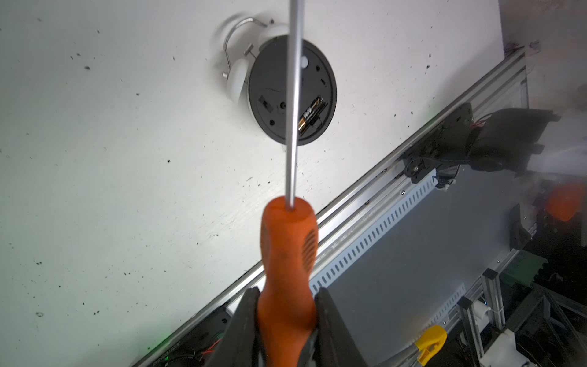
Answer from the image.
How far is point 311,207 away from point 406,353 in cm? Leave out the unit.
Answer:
67.6
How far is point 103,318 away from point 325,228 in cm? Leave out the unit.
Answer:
34.0
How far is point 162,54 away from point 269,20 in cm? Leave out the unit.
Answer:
14.0
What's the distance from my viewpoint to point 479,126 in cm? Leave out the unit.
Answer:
36.4
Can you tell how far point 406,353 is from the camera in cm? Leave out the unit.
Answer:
52.9
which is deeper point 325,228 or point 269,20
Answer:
point 325,228
